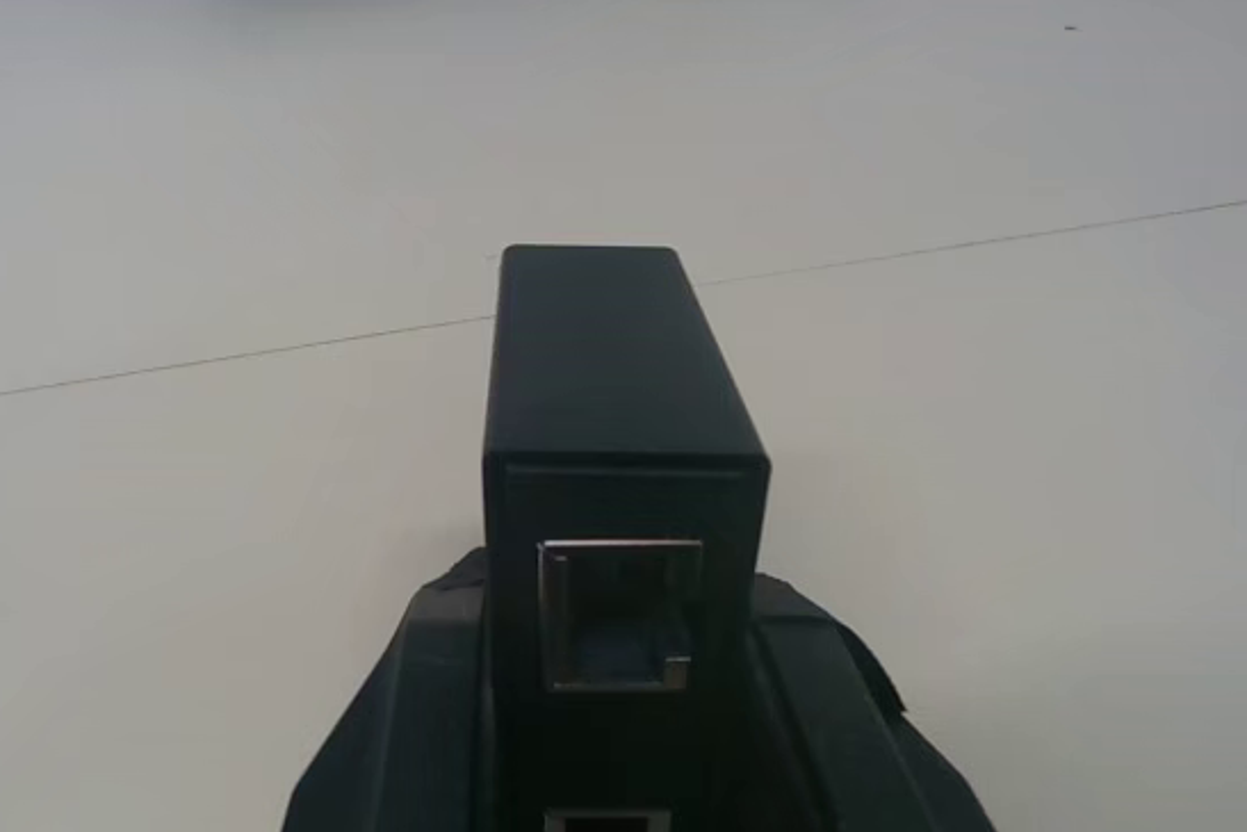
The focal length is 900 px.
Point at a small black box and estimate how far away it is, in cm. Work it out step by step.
Position in the image: (625, 470)
Endpoints: (488, 597), (746, 597)
Size in pixels = 746 - 488 = 258 px
Physical size ≈ 2.0 cm
Depth = focal length · physical size / size in pixels = 900 · 2.0 / 258 = 7.0 cm
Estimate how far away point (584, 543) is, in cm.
6.8
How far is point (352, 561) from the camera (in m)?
0.135
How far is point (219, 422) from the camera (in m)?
0.161
